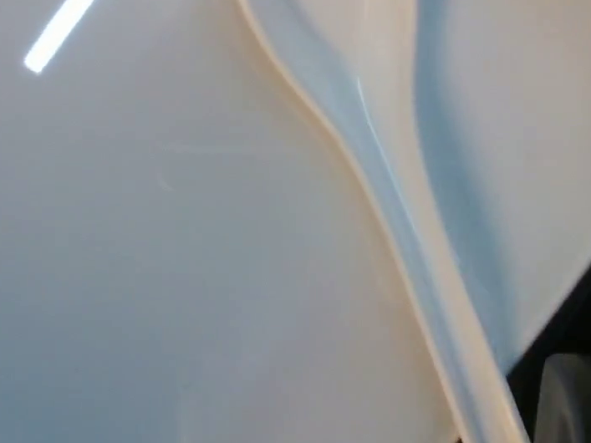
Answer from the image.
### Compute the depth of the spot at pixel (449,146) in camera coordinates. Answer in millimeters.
179 millimeters

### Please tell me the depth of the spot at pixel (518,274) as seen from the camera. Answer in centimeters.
18.0 centimeters

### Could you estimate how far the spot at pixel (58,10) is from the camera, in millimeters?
167 millimeters

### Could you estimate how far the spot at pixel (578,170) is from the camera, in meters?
0.178 meters

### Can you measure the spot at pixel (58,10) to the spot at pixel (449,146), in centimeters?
9.3 centimeters

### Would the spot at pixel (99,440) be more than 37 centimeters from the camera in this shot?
no

